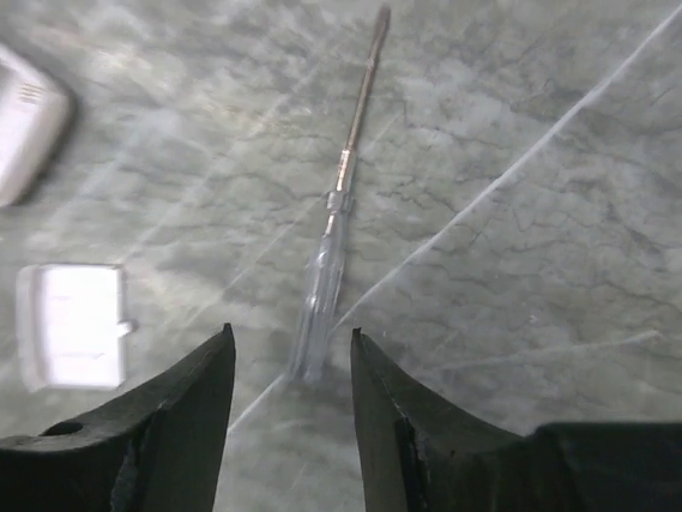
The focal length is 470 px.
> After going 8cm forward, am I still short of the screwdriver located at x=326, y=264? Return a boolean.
false
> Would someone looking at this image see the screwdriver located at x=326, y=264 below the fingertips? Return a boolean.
false
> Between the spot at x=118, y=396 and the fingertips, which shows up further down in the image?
the spot at x=118, y=396
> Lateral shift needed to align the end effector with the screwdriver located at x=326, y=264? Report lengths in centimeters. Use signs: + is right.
1.2
